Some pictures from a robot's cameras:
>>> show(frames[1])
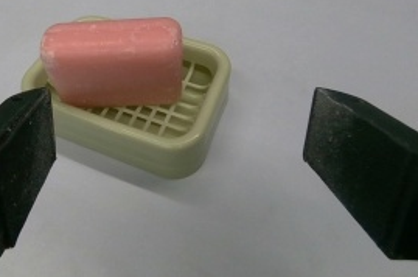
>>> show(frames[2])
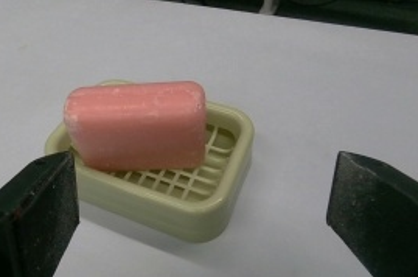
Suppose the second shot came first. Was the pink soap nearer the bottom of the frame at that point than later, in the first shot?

yes

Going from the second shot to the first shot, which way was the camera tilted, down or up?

down

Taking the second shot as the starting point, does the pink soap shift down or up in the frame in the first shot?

up

